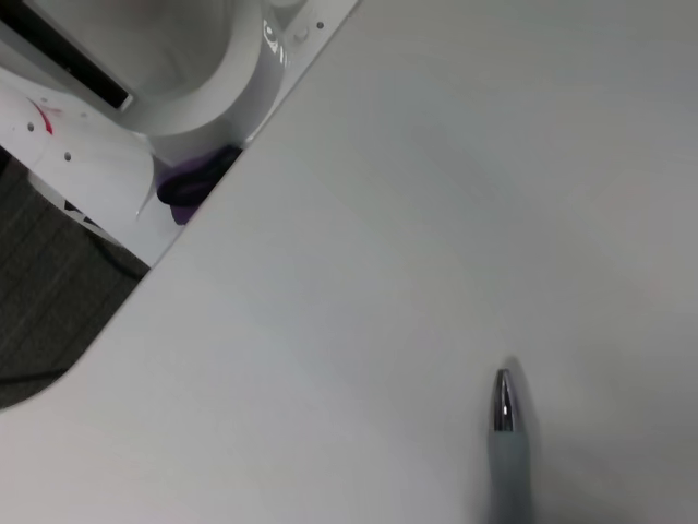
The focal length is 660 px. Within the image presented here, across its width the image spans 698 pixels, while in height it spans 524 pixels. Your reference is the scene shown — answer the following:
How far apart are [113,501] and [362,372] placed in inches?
3.22

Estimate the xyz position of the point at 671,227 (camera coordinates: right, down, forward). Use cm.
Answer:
(8.9, -1.0, 18.8)

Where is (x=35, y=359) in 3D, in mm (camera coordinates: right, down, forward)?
(-489, 146, 1017)

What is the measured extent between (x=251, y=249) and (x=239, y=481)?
0.068 meters

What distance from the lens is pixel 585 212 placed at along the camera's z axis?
0.626ft

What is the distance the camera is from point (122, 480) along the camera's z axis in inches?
7.68

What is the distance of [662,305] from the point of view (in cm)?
18.6

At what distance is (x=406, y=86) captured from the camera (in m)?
0.200

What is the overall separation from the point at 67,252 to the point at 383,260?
951 mm

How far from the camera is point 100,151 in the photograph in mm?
736

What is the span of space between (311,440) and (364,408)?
0.059 ft

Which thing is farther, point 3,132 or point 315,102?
point 3,132

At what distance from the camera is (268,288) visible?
0.197 m

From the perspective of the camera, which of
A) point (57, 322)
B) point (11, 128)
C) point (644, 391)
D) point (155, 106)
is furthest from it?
point (57, 322)

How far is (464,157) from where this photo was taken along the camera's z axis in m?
0.196

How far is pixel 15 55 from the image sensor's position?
1.513 ft

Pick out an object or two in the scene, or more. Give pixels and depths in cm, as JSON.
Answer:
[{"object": "desk", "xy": [414, 195], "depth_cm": 19.6}, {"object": "pen", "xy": [505, 437], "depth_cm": 17.6}]

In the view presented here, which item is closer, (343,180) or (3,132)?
(343,180)
